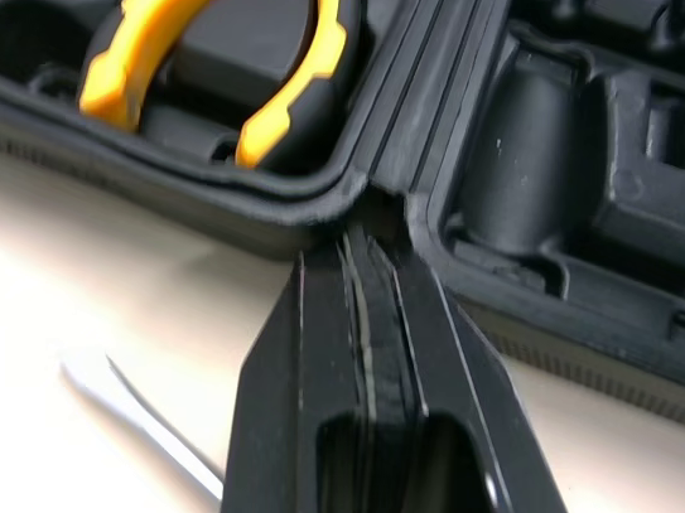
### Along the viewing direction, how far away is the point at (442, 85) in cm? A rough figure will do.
10

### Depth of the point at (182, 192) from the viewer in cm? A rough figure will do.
9

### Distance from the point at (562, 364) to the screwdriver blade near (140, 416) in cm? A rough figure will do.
8

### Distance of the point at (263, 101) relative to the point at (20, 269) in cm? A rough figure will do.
7

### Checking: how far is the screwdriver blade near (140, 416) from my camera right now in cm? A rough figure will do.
10

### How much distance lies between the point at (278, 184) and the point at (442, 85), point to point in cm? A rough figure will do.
4

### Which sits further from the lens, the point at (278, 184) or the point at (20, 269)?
point at (20, 269)

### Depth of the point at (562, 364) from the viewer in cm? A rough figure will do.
9

